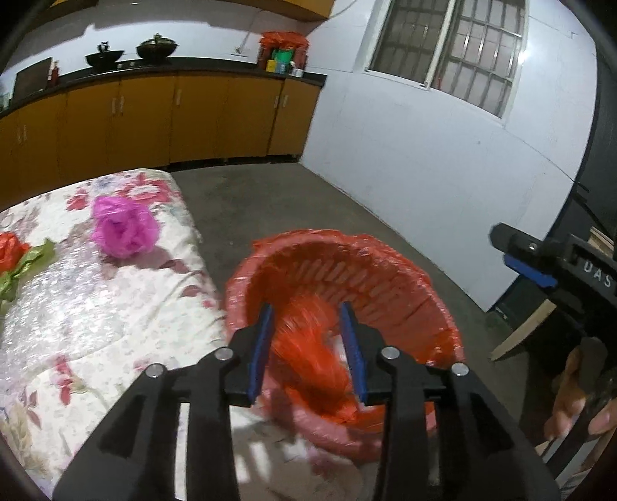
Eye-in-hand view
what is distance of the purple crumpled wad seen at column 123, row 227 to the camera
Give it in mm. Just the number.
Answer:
178
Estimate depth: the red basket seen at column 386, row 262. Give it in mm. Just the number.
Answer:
339
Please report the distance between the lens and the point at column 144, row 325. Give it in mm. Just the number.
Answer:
161
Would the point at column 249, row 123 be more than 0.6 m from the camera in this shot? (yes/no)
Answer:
Yes.
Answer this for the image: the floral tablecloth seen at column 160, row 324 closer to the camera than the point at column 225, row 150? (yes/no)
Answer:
Yes.
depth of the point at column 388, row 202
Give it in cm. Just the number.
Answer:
151.8
